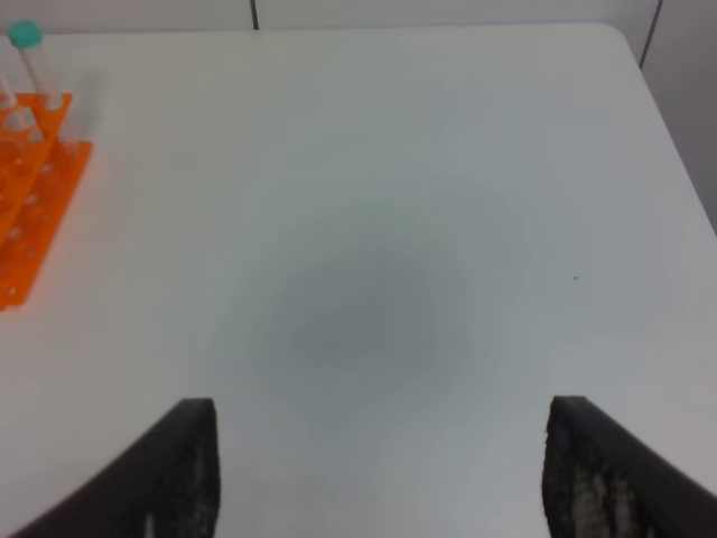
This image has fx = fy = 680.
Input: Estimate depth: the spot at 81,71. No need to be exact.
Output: about 63 centimetres
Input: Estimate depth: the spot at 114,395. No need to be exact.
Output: about 41 centimetres
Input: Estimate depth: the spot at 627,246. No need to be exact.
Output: about 48 centimetres
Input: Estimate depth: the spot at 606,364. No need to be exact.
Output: about 42 centimetres
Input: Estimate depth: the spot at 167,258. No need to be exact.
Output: about 48 centimetres
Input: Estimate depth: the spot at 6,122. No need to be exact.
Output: about 50 centimetres
